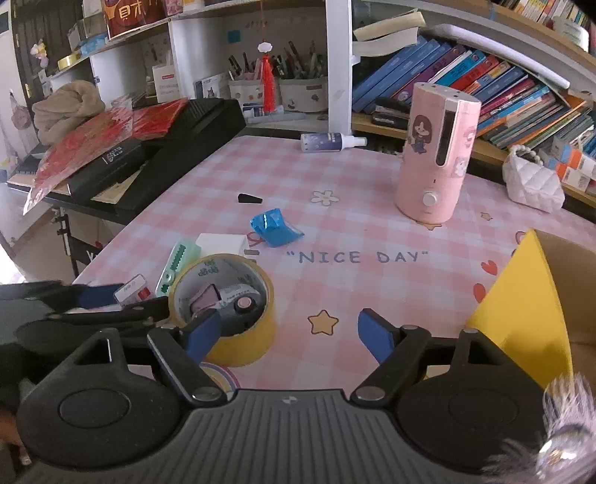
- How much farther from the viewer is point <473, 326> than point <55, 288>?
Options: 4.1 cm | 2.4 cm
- 4.1 cm
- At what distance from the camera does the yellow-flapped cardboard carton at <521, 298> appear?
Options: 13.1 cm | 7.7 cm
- 13.1 cm
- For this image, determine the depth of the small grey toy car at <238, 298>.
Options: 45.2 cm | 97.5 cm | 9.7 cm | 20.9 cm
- 20.9 cm
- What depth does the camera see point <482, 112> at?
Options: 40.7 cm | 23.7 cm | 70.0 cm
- 40.7 cm
